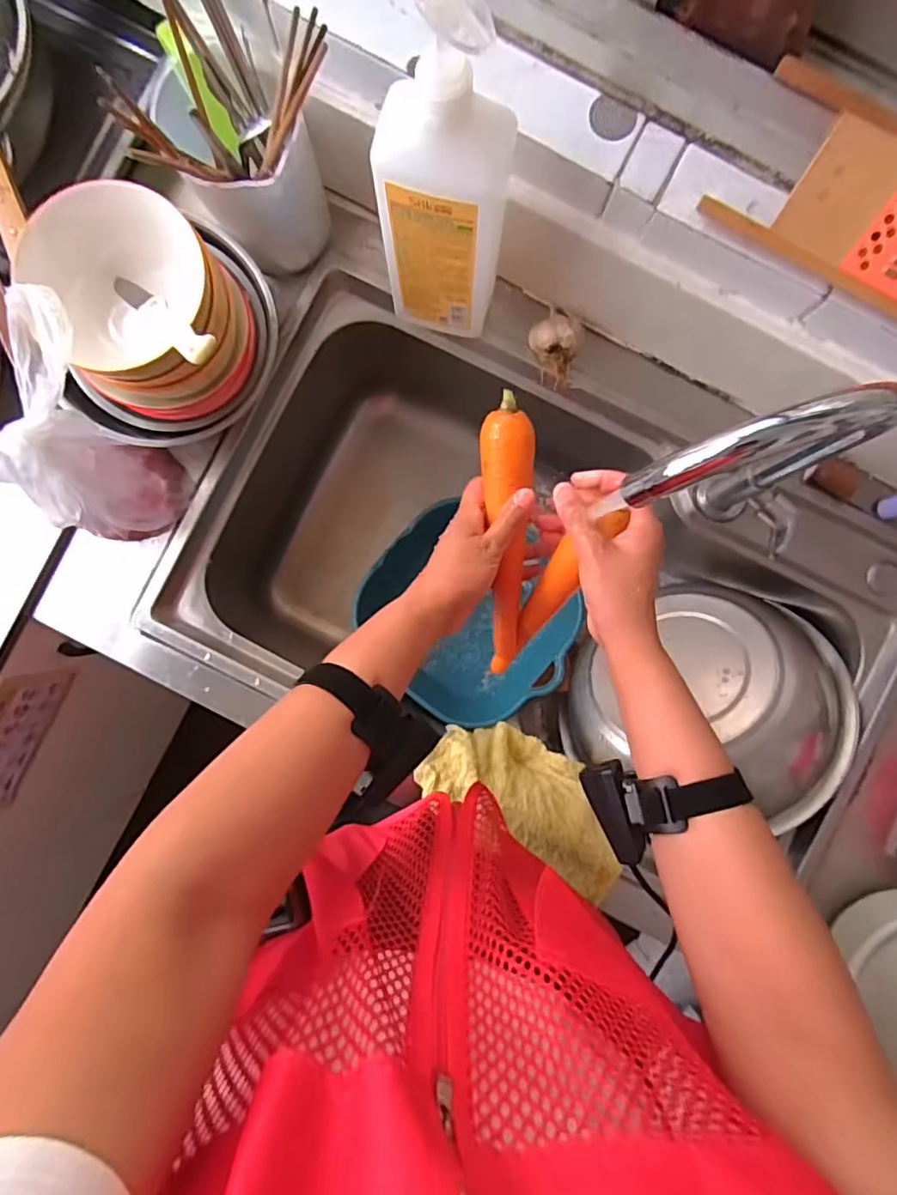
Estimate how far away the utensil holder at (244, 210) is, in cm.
54.0
